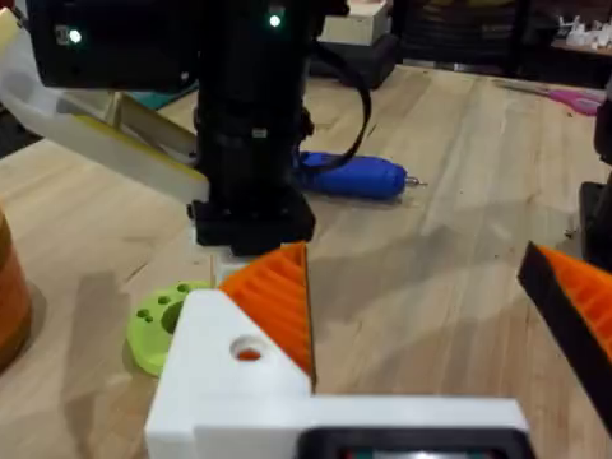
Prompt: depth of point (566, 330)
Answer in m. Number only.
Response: 0.15

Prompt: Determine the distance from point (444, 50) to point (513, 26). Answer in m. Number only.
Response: 0.25

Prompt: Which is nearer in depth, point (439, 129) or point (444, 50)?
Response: point (439, 129)

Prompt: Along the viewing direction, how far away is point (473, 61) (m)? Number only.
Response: 1.83

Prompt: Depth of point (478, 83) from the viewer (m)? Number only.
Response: 0.81

